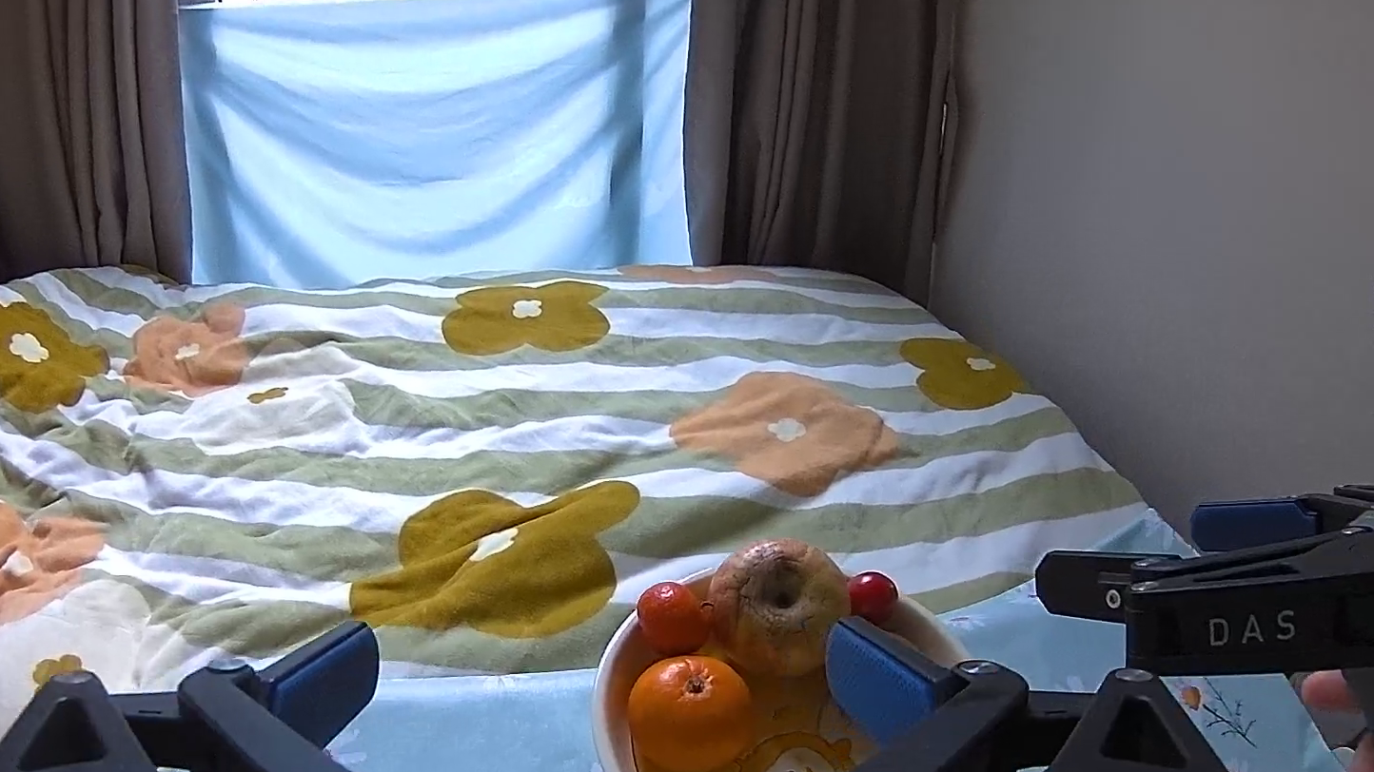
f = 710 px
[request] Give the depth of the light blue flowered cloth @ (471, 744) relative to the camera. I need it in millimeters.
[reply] Approx. 326 millimeters.
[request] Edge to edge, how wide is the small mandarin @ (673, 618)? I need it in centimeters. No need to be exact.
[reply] Approx. 4 centimeters.
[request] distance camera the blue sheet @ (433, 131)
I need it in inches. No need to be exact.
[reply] Approx. 53 inches.
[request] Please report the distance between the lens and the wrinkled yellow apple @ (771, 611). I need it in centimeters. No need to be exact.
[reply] Approx. 32 centimeters.
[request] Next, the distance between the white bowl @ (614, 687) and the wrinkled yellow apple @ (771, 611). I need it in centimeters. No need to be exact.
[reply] Approx. 8 centimeters.
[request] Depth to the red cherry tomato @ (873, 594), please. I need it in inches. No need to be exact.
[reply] Approx. 14 inches.
